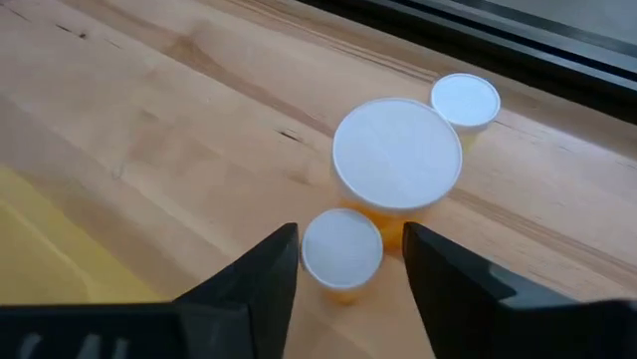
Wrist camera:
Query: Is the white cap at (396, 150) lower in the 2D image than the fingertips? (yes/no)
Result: No.
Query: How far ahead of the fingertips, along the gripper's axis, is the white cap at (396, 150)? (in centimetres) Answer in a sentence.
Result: In the gripper's forward direction, the gap from the tips to the white cap at (396, 150) measures 1.5 centimetres.
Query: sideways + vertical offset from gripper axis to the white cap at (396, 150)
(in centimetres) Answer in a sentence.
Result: Aligning the claw with the white cap at (396, 150) in the tool frame takes 1.4 centimetres right and 2.5 centimetres up.
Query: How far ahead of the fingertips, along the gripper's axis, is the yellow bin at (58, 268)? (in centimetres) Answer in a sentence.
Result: In the gripper's forward direction, the gap from the tips to the yellow bin at (58, 268) measures 4.7 centimetres.
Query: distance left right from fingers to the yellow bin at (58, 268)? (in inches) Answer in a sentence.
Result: Taken left-right from the claw, the yellow bin at (58, 268) is located 6.0 inches left.
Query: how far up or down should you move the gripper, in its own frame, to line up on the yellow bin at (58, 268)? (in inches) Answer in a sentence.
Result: The up/down move of the end effector in its own frame that lines it up with the yellow bin at (58, 268) is 1.9 inches down.
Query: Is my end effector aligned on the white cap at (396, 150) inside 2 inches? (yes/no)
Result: Yes
